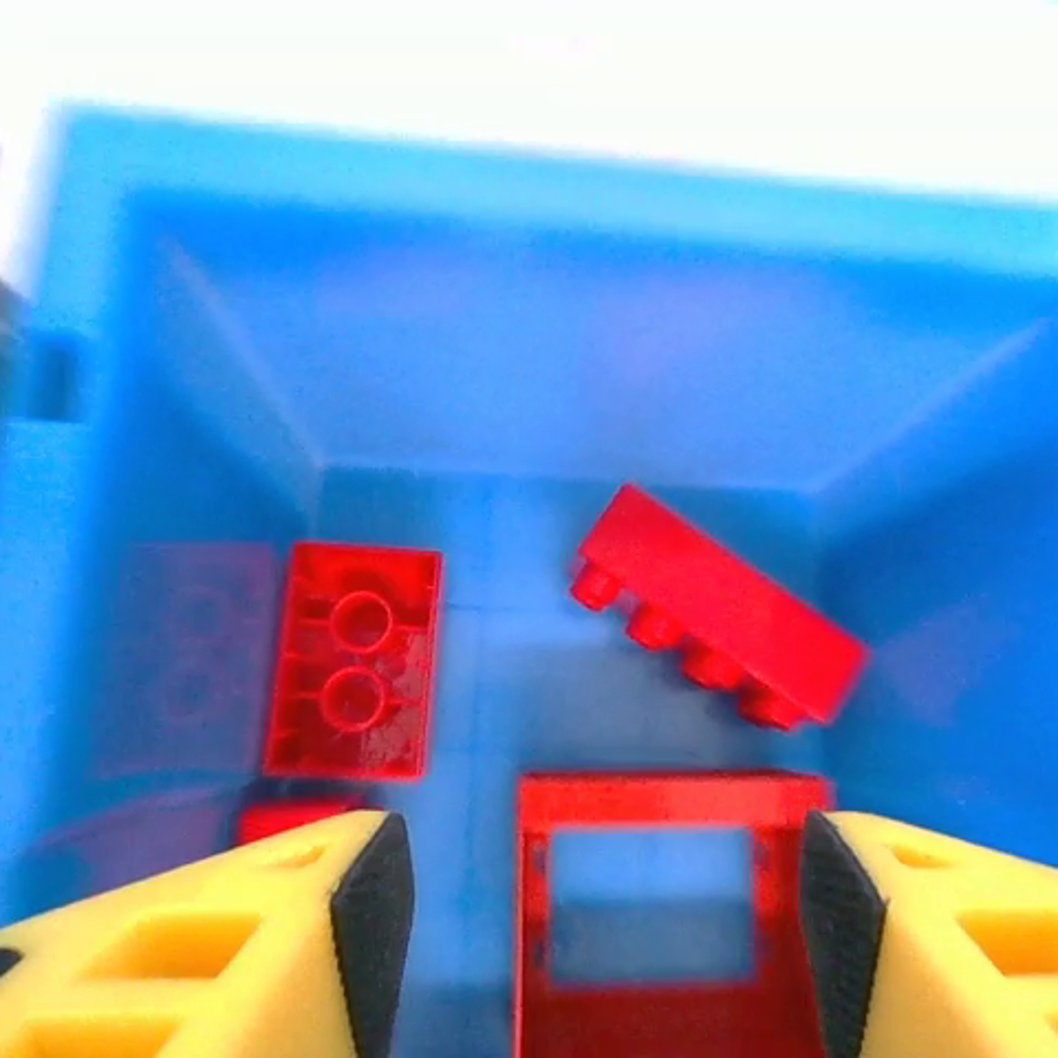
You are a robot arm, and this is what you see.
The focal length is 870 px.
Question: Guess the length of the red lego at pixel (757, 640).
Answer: 6.3 cm

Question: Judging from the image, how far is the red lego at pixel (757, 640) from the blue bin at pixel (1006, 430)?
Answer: 6.5 cm

